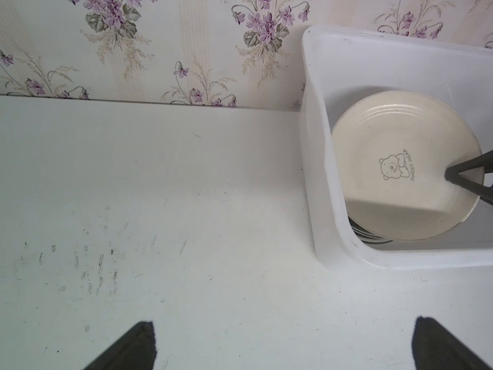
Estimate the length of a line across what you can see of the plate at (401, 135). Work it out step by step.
Actual size ≈ 21.1 cm
Edge pixels: (394, 91), (426, 238)
Size in the image = √((426 − 394)² + (238 − 91)²) = 150 px
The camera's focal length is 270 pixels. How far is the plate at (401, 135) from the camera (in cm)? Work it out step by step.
Depth = focal length × actual size / size in the image = 270 × 21.1 / 150 = 38.0 cm
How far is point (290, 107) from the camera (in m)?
0.52
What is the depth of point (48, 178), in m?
0.35
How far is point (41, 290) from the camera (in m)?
0.30
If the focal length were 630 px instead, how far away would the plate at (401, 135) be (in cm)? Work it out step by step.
Depth = focal length × actual size / size in the image = 630 × 21.1 / 150 = 88.6 cm
